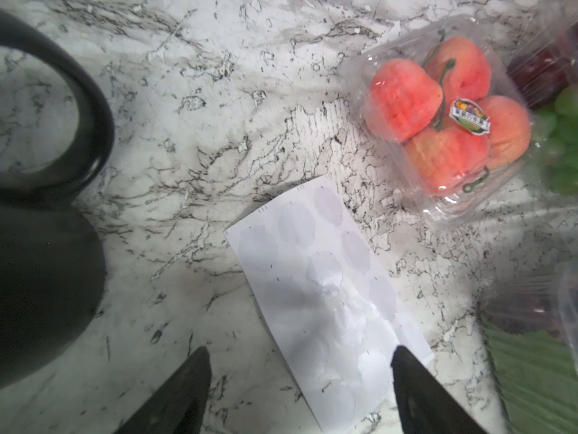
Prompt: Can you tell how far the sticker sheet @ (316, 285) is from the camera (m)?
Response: 0.132 metres

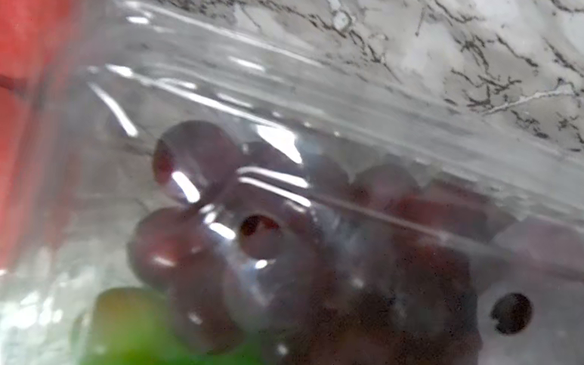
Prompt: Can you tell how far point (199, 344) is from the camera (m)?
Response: 0.099 metres

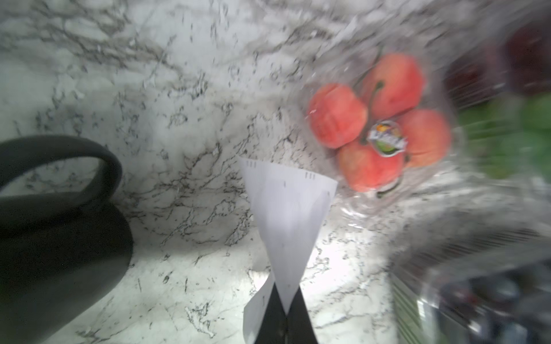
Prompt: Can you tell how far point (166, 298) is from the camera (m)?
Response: 0.150 metres

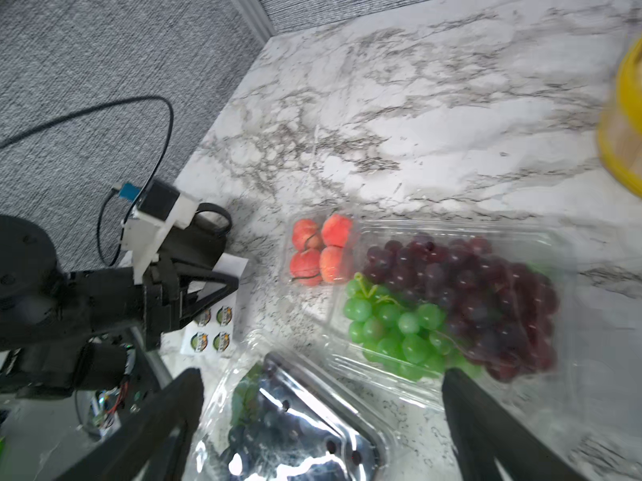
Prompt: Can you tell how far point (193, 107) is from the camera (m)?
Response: 0.744 metres

